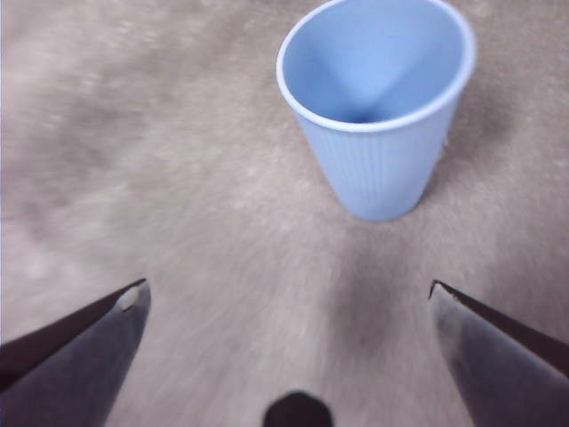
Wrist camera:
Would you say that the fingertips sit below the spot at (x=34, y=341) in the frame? No.
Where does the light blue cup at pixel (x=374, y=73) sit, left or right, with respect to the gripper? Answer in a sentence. To line up with the light blue cup at pixel (x=374, y=73), the gripper must shift right.
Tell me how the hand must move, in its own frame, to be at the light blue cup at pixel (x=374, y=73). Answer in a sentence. The TCP reaches the light blue cup at pixel (x=374, y=73) after a tool-frame translation of 4.4 centimeters right, 6.4 centimeters up and 10.9 centimeters forward.
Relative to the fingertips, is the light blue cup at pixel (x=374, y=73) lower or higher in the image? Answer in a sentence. The light blue cup at pixel (x=374, y=73) is higher in the image.
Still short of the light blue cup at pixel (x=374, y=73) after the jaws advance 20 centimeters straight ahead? no
